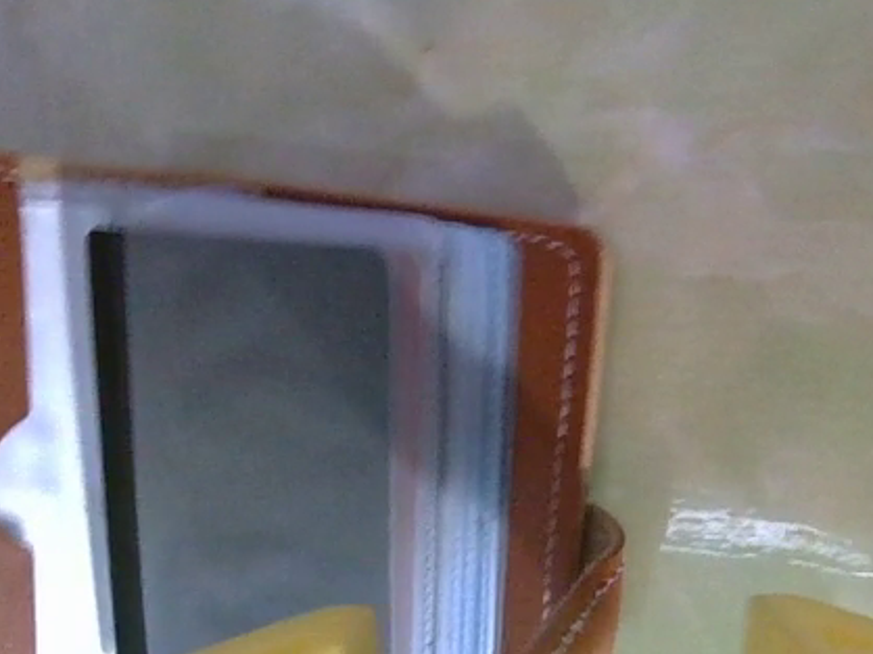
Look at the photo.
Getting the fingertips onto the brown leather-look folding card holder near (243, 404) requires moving 48 mm to the left, 9 mm up and 38 mm forward.
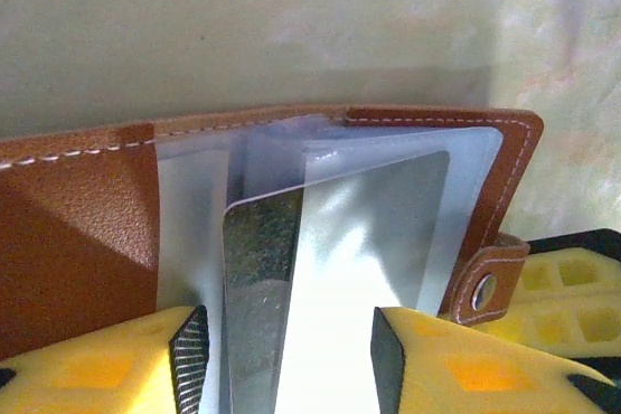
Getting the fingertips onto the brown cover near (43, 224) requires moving 38 mm to the left, 31 mm up and 15 mm back.
